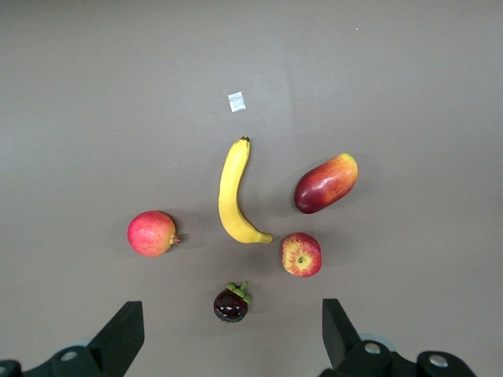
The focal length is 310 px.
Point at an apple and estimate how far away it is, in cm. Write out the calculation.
Pixel: (301, 250)
Edge pixels: (301, 232), (301, 276)
Span in the image = 276 − 232 = 44 px
Actual span ≈ 7.2 cm
Distance from the camera = focal length × actual span / span in the image = 310 × 7.2 / 44 = 50.7 cm
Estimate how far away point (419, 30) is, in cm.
48.9
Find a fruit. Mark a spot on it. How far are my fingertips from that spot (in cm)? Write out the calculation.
Where the fingertips would meet: pixel (234, 306), depth ≈ 16.4 cm
Fruit: pixel (324, 184), depth ≈ 47.9 cm
Forward = object depth − fingertip depth = 47.9 − 16.4 = 31.5 cm
Right of the fingertips ≈ 12.1 cm
Down from the fingertips ≈ -7.3 cm
Straight-line distance = √(forward² + right² + down²) = √(31.5² + 12.1² + (-7.3)²) = 34.5 cm
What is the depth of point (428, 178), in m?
0.53
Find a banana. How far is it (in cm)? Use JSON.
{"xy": [240, 229], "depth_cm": 52.1}
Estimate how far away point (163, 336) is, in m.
0.59
